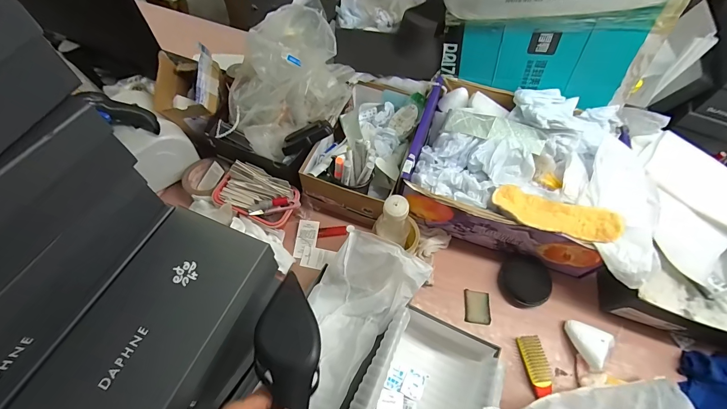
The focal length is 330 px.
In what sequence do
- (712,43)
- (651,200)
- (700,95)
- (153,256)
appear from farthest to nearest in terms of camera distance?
1. (700,95)
2. (712,43)
3. (651,200)
4. (153,256)

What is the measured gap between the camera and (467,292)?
24.97 inches

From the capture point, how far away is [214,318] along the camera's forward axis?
1.364 ft

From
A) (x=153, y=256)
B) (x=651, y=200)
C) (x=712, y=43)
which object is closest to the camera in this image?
(x=153, y=256)

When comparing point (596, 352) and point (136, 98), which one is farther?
point (136, 98)

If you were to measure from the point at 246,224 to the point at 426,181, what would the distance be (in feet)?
1.200

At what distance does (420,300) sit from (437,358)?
0.103 m

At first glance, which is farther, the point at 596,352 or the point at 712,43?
the point at 712,43

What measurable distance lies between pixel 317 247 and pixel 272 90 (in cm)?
32.7

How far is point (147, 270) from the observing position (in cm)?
44.7

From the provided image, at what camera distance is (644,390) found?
0.503 meters

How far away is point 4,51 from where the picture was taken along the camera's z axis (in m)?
0.277

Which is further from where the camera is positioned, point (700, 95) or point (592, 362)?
point (700, 95)

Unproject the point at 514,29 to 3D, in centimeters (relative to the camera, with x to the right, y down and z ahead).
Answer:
(27.5, -32.0, 60.0)

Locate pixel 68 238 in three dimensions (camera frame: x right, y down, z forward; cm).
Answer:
(-33.6, 3.9, 37.3)

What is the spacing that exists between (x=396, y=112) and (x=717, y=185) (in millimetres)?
653

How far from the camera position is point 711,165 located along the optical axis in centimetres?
64.3

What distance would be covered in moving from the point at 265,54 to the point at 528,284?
65.6cm

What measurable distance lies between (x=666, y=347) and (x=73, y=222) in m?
0.943

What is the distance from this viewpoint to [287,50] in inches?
24.47

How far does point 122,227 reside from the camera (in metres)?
0.437

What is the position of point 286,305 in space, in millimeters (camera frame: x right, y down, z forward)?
(-94, 123, 402)

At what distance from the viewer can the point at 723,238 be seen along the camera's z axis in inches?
24.95
